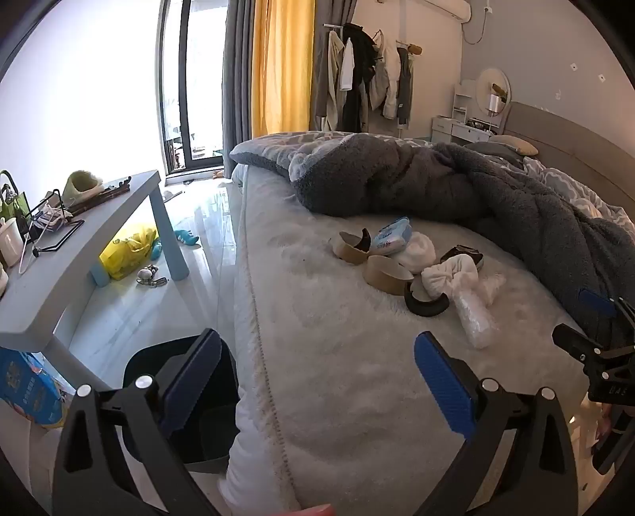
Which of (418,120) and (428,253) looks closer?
(428,253)

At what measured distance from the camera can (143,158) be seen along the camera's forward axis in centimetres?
145.6

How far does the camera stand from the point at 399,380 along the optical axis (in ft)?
0.56

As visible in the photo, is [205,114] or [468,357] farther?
[205,114]

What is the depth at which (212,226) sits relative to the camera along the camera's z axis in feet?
4.16

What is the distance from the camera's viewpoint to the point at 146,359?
1.120 feet

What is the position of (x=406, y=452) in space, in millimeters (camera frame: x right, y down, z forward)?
(65, 134, 126)

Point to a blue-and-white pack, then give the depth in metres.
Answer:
(391, 236), 0.299 metres

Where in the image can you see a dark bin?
(213, 418)

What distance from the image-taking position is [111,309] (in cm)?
74.2

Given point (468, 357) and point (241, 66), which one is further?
point (241, 66)

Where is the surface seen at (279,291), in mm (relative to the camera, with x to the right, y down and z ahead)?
(-39, 29, 261)

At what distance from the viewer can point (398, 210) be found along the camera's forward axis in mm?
433

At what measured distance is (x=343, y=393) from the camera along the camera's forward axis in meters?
0.17

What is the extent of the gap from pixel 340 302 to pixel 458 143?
2.34 m

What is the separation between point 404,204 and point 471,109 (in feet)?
7.87

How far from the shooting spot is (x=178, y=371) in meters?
0.07

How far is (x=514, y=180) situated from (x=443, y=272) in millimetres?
358

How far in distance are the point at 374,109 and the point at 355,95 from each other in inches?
15.02
